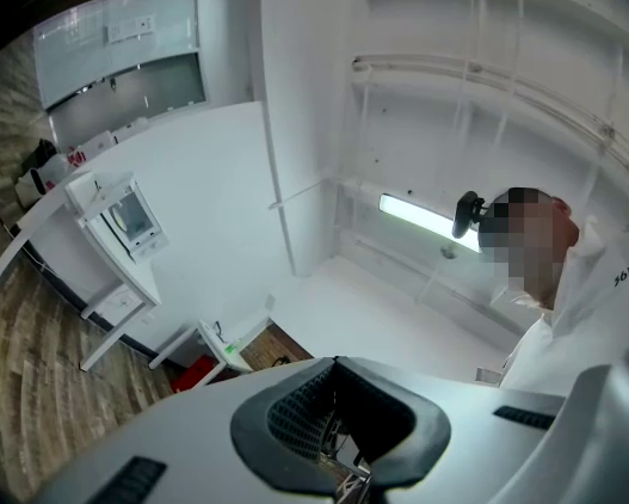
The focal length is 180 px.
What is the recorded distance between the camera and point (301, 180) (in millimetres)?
2094

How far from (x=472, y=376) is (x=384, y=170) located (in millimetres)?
3094

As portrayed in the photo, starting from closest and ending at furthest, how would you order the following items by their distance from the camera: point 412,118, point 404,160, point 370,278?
point 412,118 < point 404,160 < point 370,278

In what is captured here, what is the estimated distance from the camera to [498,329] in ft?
5.378

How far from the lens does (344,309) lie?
2.523 metres

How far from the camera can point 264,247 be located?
7.267 ft

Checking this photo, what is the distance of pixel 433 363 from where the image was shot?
1.782 meters

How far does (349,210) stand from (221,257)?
2006 mm

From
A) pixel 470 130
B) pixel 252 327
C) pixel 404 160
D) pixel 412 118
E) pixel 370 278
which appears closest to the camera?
pixel 470 130

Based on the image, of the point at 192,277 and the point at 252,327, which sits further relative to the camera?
the point at 252,327

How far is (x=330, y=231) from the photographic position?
2.970 metres

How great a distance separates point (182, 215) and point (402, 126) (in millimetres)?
2506

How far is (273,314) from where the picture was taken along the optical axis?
255.6cm

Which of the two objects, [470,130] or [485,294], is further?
[485,294]

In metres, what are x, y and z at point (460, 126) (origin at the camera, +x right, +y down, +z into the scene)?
(1.484, -1.398, 1.372)

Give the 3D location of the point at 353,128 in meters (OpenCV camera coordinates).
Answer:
(0.492, -1.690, 2.189)

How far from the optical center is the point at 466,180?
62.82 inches

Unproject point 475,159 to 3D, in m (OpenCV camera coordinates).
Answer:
(1.695, -1.064, 1.420)

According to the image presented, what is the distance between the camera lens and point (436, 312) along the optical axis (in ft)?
7.600

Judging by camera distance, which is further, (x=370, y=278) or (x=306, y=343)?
(x=370, y=278)

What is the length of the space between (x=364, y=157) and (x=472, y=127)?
1.384 metres

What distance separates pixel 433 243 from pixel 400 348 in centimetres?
148.9

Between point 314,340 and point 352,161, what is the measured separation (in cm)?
261.8
